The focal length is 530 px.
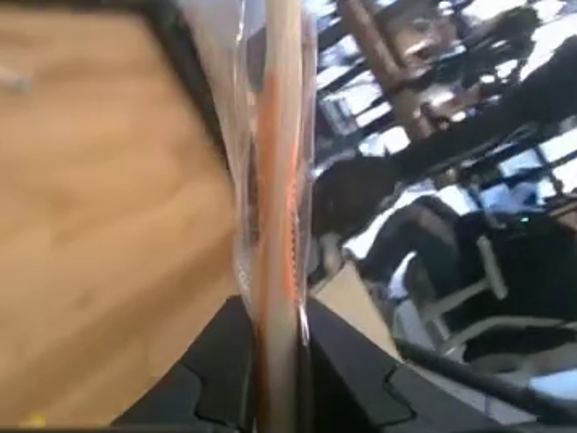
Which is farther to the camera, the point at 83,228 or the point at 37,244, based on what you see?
the point at 83,228

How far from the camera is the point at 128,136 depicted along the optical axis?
57.7 centimetres

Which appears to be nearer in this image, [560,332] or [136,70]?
[136,70]

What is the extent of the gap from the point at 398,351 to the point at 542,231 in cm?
175.2

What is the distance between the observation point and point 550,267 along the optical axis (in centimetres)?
219.3

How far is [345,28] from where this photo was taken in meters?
1.917

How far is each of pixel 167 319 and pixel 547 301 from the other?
2041mm

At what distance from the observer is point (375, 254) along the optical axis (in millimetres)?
2531

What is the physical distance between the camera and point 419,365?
707 mm

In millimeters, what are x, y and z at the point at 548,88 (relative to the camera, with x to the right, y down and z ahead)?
(267, -133, 574)

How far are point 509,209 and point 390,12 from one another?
961 mm

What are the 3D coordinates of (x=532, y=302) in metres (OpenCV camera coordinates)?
(0.965, 0.346, 2.199)

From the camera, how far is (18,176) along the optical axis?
1.425 feet

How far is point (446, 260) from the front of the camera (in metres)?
2.353

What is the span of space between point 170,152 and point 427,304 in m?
1.968

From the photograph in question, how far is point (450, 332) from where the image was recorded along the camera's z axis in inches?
91.44

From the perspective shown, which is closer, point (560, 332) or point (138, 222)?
point (138, 222)
